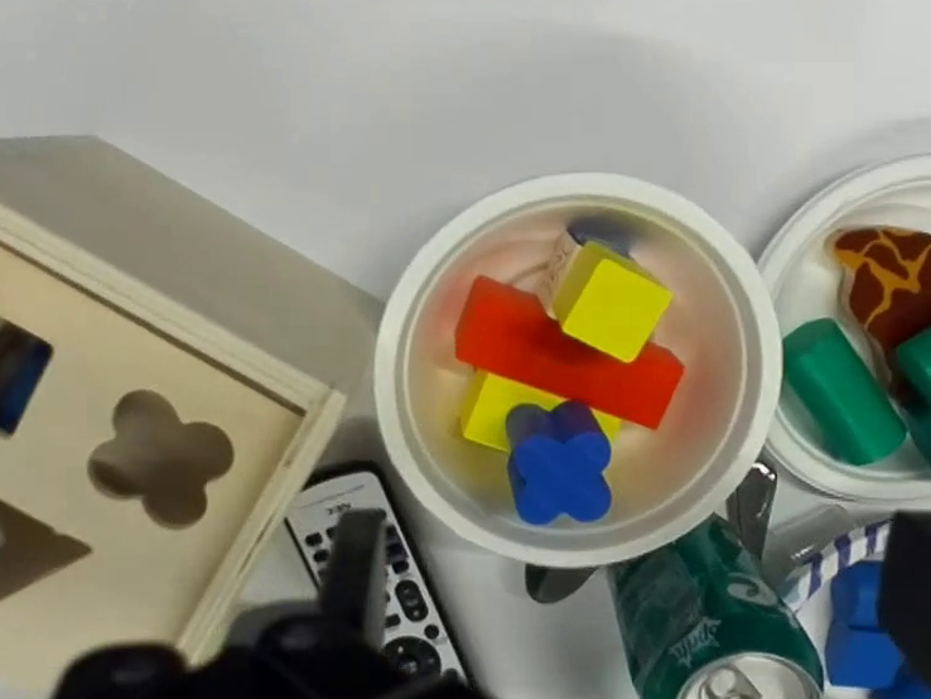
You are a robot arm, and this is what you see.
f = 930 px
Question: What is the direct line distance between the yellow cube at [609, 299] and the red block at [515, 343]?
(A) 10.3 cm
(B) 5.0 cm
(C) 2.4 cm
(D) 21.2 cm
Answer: B

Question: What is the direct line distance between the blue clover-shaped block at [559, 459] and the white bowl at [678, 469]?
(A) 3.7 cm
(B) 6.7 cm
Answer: B

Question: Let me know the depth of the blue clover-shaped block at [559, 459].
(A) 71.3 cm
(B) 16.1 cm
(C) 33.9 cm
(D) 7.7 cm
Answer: C

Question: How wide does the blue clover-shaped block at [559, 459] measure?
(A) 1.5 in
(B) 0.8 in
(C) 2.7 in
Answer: A

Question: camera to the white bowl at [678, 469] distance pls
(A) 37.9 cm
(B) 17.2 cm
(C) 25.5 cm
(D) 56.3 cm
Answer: A

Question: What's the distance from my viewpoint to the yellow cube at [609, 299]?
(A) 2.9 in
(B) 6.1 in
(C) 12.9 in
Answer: C

